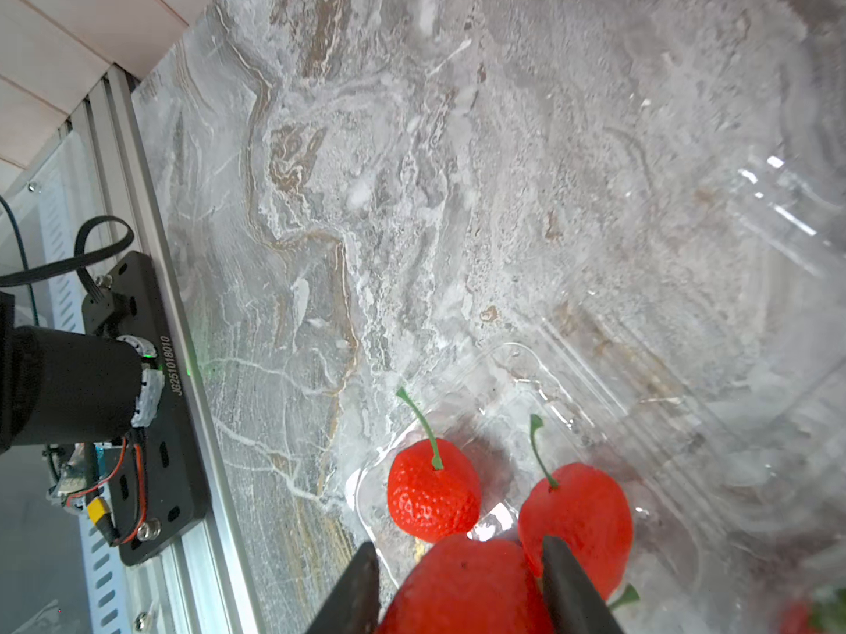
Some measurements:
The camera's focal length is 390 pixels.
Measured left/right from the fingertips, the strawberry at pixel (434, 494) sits 1.2 centimeters left.
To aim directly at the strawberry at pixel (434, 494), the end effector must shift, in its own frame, down.
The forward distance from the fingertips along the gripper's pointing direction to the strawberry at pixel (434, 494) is 4.3 centimeters.
